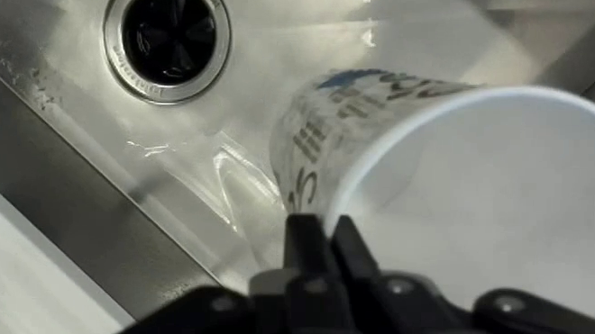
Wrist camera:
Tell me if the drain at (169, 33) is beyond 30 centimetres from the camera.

yes

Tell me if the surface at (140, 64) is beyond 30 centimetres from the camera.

yes

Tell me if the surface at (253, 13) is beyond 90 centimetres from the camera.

no

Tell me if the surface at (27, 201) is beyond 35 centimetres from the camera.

yes

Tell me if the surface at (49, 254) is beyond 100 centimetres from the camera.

no

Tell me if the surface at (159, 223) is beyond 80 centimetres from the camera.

no

